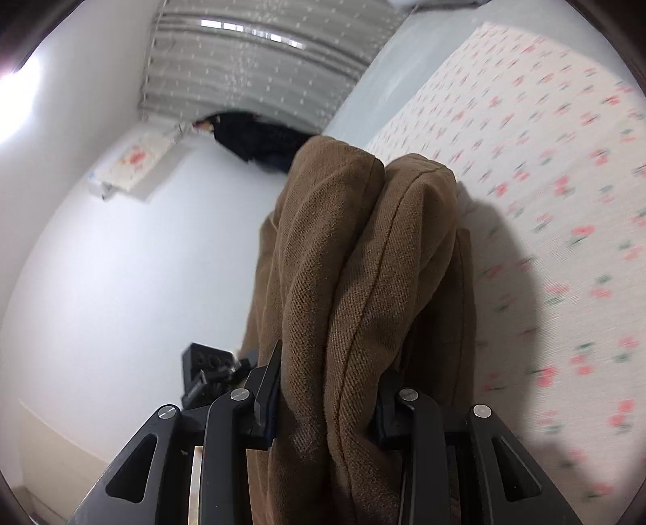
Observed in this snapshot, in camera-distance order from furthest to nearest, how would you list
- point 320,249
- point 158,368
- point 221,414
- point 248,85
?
point 248,85 > point 158,368 > point 320,249 > point 221,414

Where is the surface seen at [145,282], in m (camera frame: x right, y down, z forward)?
(-1.273, 0.000, 1.435)

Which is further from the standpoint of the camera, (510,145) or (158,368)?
(158,368)

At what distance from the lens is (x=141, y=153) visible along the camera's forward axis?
166.5 cm

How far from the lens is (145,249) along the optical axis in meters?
1.516

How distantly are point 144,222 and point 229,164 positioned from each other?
1076 mm

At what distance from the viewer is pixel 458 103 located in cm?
21.3

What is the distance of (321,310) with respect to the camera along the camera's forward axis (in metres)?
0.081

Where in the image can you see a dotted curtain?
[259,69]

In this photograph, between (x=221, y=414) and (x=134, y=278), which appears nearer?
(x=221, y=414)

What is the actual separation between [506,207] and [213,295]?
1771 millimetres

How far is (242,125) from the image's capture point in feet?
6.551

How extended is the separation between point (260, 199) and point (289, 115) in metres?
0.929

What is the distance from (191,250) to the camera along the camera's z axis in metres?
1.693

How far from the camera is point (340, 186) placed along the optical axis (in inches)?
3.68

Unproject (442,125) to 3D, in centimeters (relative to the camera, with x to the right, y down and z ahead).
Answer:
(14.5, -19.4, 23.6)

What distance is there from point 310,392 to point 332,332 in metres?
0.021

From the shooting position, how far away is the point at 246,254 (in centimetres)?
189.4
